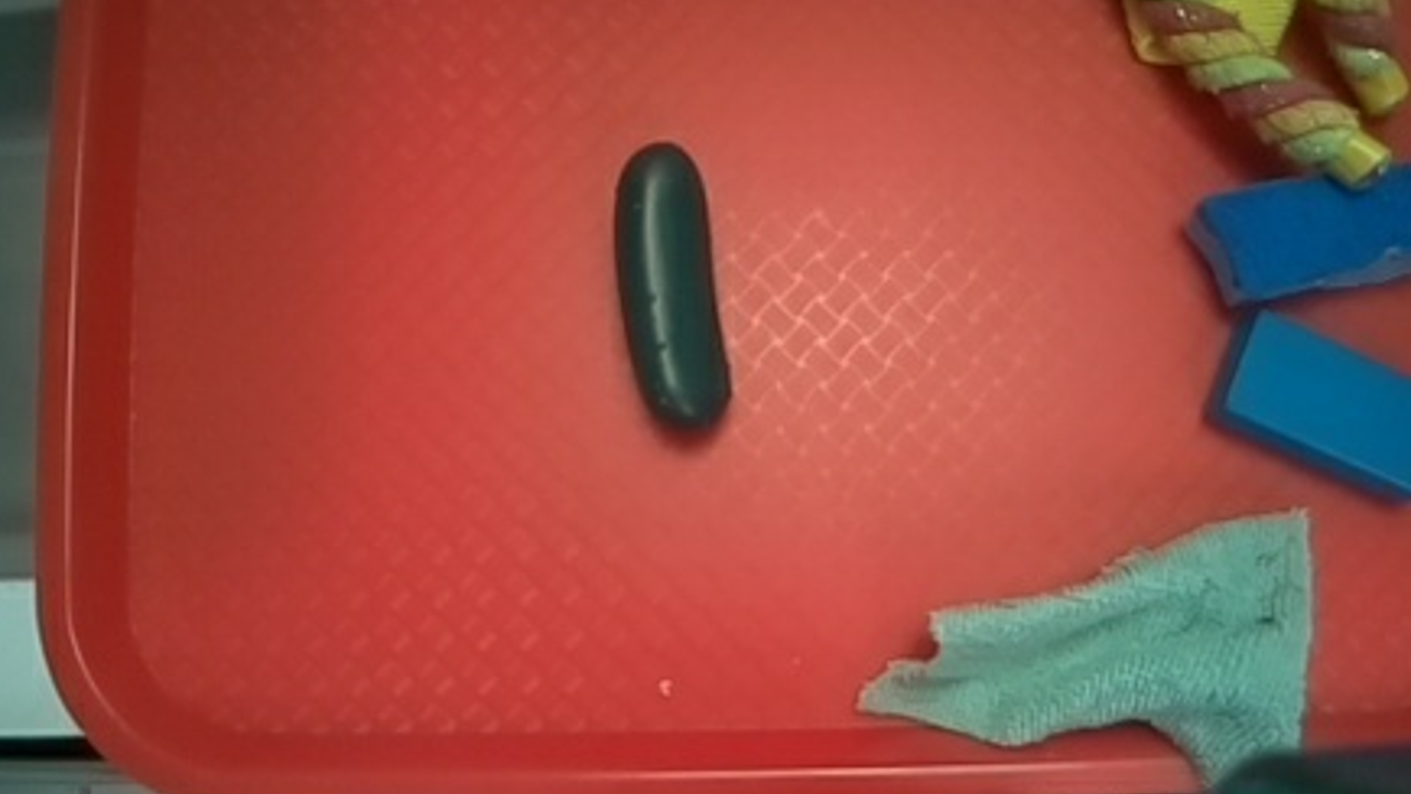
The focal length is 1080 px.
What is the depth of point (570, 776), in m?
0.264
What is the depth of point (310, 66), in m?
0.287
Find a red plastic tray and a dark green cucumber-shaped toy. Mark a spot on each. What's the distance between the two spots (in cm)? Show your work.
Red plastic tray: pixel (310, 587), depth ≈ 27.9 cm
Dark green cucumber-shaped toy: pixel (671, 284), depth ≈ 26.4 cm
Offset across the image ≈ 12.3 cm
Depth offset = 27.9 − 26.4 = 1.5 cm
Distance = √(offset across the image² + depth offset²) = √(12.3² + 1.5²) = 12.4 cm
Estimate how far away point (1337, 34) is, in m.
0.276
